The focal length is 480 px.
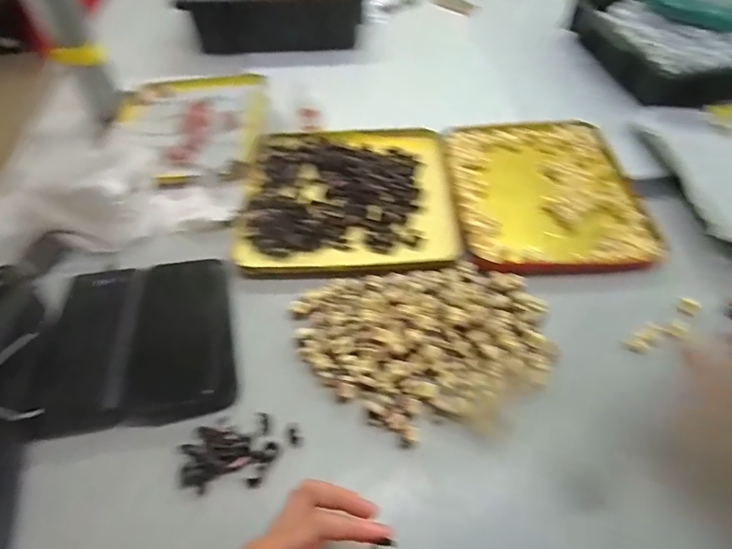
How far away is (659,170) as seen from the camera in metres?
0.593

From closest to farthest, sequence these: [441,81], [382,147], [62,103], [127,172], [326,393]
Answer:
[326,393] < [127,172] < [382,147] < [62,103] < [441,81]

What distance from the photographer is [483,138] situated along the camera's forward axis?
0.623 meters

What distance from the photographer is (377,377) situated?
0.410 m

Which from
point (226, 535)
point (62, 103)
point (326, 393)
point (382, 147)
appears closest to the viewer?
point (226, 535)

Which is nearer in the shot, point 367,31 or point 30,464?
point 30,464

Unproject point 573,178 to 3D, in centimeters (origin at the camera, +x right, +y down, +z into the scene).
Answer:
(24.9, -11.6, 57.3)

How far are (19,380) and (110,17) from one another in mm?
939

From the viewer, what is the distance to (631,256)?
48.5 cm

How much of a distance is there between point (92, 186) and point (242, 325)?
23.3 cm

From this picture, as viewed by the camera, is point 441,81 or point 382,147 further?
point 441,81

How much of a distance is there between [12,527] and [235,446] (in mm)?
164

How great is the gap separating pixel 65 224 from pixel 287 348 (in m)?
0.304

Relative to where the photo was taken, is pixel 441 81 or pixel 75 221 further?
pixel 441 81

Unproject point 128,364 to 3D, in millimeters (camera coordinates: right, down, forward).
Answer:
(-208, 79, 419)

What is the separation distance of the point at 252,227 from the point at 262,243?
0.026m

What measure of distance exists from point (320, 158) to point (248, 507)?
1.355ft

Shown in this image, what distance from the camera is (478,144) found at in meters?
0.618

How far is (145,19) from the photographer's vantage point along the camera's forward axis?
1.039m

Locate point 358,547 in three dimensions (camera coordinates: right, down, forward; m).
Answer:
(-0.004, 0.158, 0.275)

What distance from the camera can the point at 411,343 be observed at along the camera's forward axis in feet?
1.366

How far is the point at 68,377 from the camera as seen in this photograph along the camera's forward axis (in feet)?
1.330

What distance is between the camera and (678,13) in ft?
2.396
